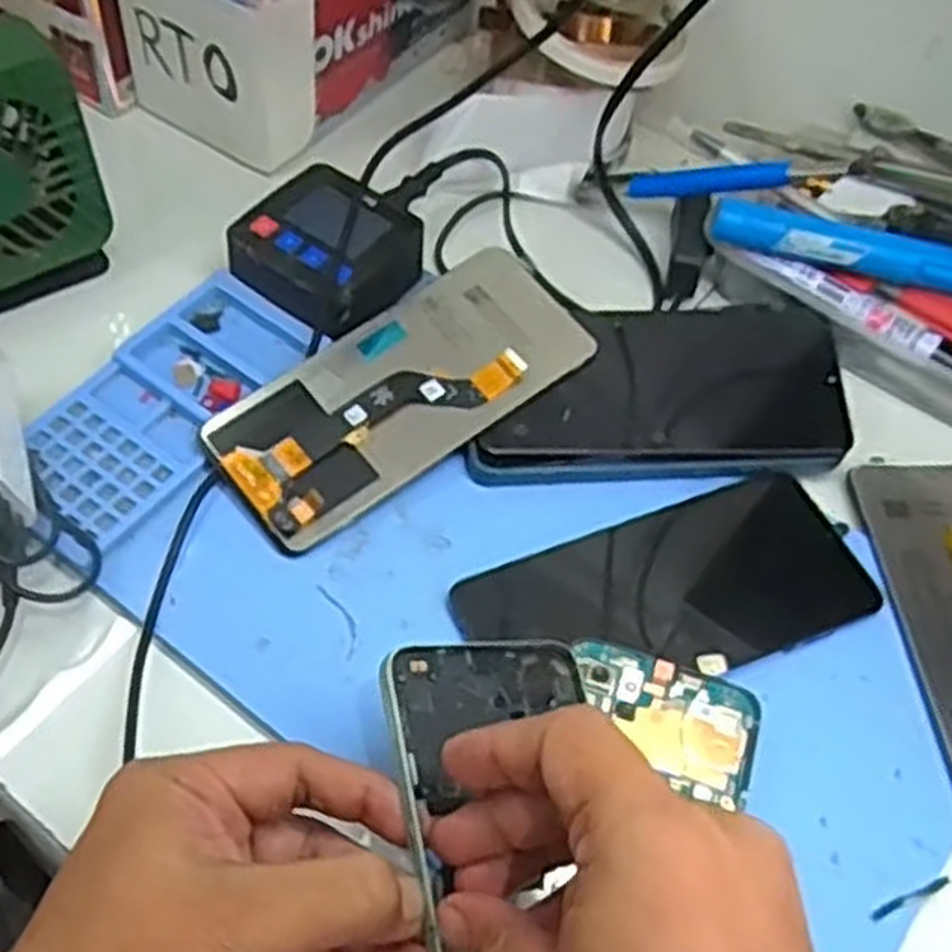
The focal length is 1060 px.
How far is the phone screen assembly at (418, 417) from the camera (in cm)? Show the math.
Opposite edges: (241, 497), (548, 293)
Actual size: about 15.6 cm
Size in pixels = sqrt((548 - 241)^2 + (497 - 293)^2) = 369 px
Distance = focal length * actual size / size in pixels = 1060 * 15.6 / 369 = 44.8 cm
